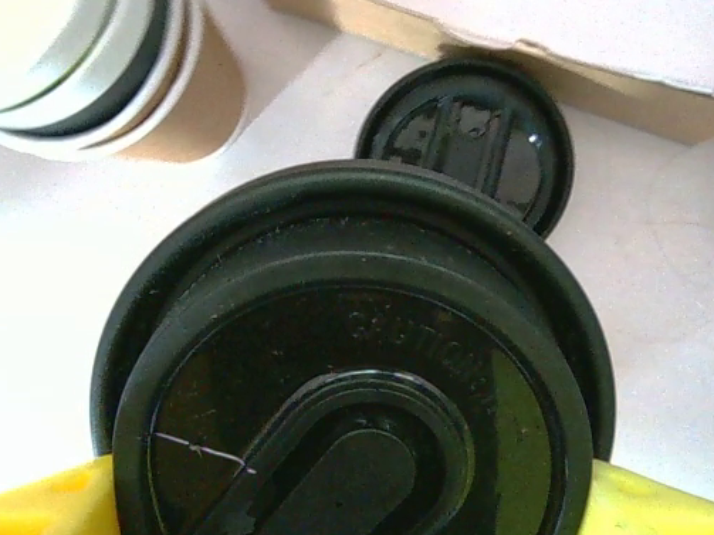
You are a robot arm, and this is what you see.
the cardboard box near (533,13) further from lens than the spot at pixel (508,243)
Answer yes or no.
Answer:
Yes
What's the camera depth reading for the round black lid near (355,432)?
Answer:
~3.1 inches
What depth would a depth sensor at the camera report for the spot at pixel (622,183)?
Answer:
~9.9 inches
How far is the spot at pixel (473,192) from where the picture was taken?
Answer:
~3.5 inches
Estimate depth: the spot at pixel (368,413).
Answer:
~3.2 inches
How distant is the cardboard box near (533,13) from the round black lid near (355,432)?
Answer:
~8.1 inches
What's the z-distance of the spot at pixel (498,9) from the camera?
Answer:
~9.0 inches
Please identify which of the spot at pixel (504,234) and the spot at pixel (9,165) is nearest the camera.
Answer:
The spot at pixel (504,234)
